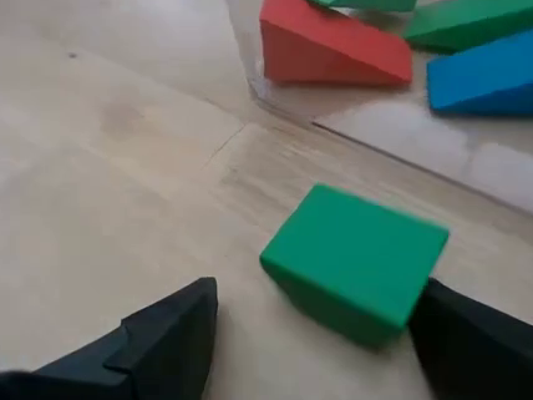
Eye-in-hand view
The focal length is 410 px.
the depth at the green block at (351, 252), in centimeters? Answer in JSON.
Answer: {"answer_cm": 9.1}
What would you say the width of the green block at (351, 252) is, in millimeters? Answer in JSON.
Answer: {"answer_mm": 34}
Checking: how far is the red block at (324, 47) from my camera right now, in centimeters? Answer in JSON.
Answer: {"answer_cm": 14.6}
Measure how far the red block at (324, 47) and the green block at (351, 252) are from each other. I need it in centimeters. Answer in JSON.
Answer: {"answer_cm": 8.9}
